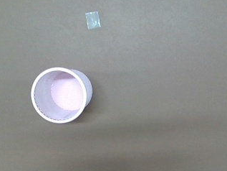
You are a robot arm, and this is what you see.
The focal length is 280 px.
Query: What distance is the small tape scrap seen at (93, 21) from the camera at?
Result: 52.6 centimetres
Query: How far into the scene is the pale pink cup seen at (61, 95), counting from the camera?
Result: 53.5 centimetres
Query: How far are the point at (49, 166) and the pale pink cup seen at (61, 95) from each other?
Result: 15.3 centimetres
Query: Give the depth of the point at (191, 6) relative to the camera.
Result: 51.4 centimetres
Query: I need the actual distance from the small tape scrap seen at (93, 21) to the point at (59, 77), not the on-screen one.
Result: 12.2 centimetres
